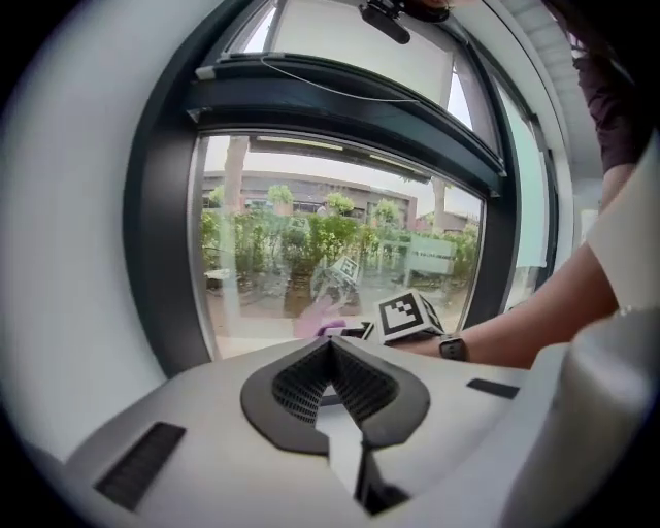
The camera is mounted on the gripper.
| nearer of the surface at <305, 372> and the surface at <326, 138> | The surface at <305, 372>. |
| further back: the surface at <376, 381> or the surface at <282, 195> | The surface at <282, 195>. |
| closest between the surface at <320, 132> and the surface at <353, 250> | The surface at <320, 132>. |
